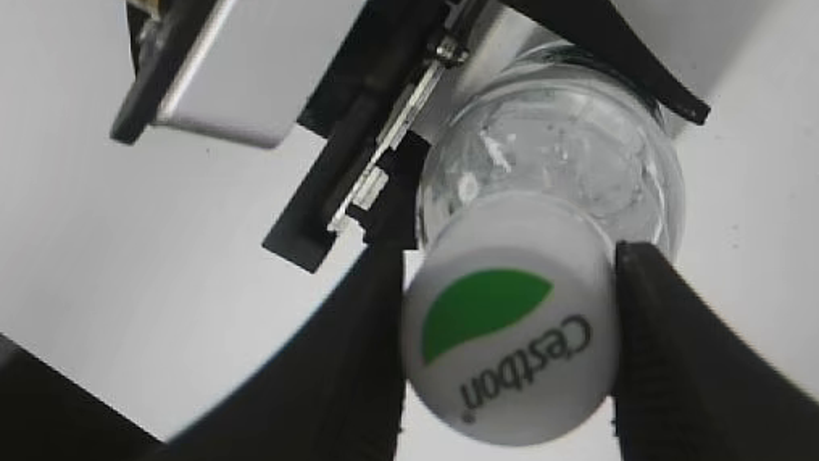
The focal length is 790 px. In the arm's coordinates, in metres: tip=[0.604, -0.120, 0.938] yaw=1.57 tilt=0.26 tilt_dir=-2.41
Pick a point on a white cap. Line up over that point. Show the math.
White cap: pixel (508, 339)
Going straight down, the gripper lands at: (512, 308)
Error right in the picture ≈ 0.002 m
Error up in the picture ≈ 0.003 m
Picture right, in the arm's axes = (cos(yaw), sin(yaw)) = (cos(1.57), sin(1.57)) = (0.001, 1.000)
Picture up, in the arm's axes = (-sin(yaw), cos(yaw)) = (-1.000, 0.001)
Move = error right · picture right + error up · picture up = 0.002 · (0.001, 1.000) + 0.003 · (-1.000, 0.001) = (-0.003, 0.002) m
New position = tip + move = (0.604, -0.120) + (-0.003, 0.002) = (0.601, -0.118) m
Distance to move = √((-0.003)² + 0.002²) = 0.004 m
Lined up to begin with (within 0.02 m)? 0.004 < 0.02, so yes
